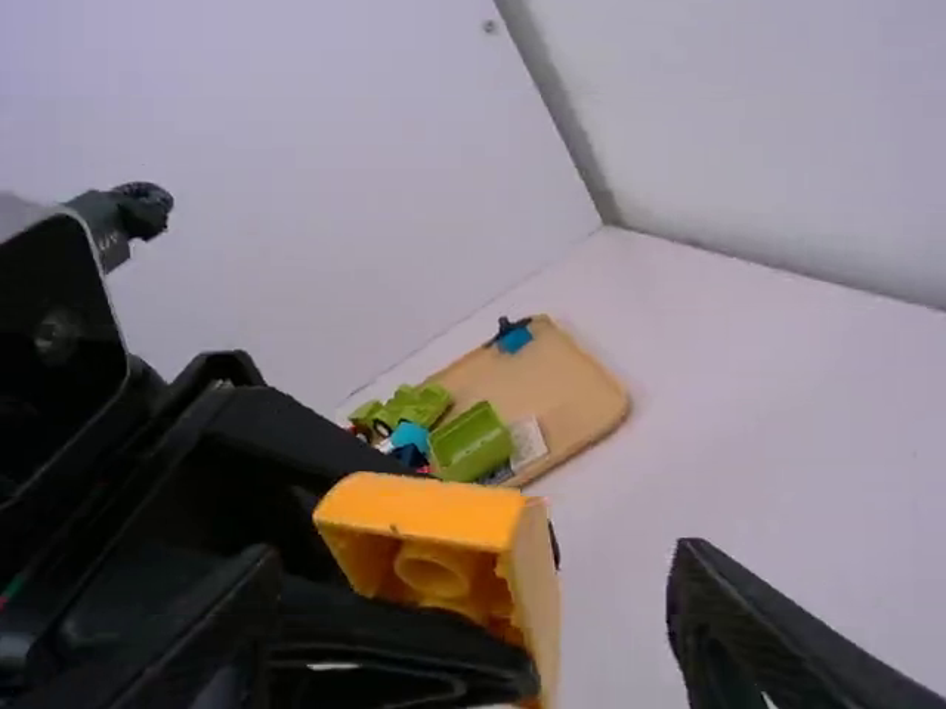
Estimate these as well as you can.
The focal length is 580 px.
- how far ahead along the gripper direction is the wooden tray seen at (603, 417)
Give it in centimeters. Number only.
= 34.5
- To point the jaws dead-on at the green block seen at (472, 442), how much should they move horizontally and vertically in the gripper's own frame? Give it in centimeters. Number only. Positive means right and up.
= (-0.5, -21.2)
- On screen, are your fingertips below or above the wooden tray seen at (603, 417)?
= below
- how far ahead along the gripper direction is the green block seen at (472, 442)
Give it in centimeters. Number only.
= 35.4
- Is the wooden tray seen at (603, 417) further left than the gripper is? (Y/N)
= N
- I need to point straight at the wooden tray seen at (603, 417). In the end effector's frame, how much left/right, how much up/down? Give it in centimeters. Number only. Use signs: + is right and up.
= (10.5, -18.0)
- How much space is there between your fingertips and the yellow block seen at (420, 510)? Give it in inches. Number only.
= 0.6
